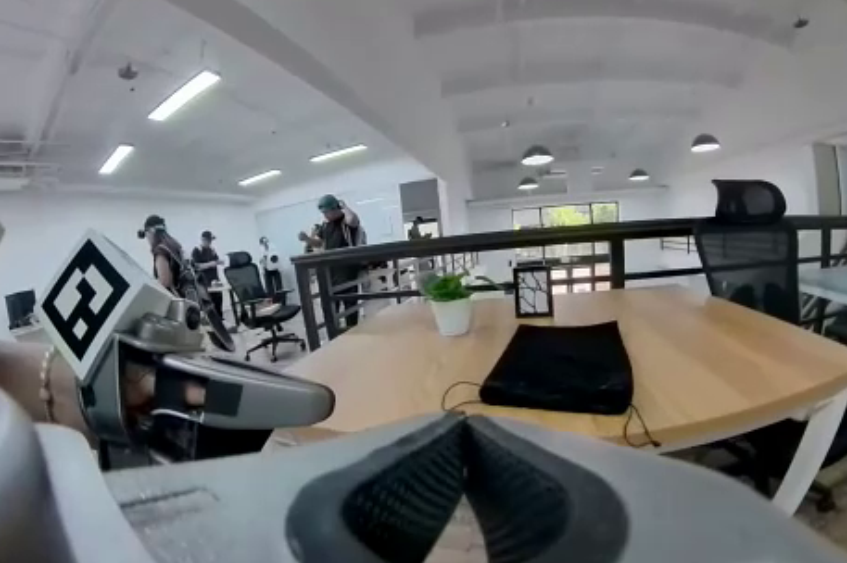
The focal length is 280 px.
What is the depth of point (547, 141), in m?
6.017
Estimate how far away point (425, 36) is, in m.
2.878
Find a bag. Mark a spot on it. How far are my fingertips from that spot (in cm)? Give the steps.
Where the fingertips would meet: pixel (444, 405), depth ≈ 10.7 cm
Bag: pixel (560, 365), depth ≈ 47.4 cm
Ahead = object depth − fingertip depth = 47.4 − 10.7 = 36.7 cm
Right of the fingertips ≈ 18.4 cm
Down from the fingertips ≈ 11.2 cm
Straight-line distance = √(ahead² + right² + down²) = √(36.7² + 18.4² + 11.2²) = 42.6 cm
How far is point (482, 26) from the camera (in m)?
2.784
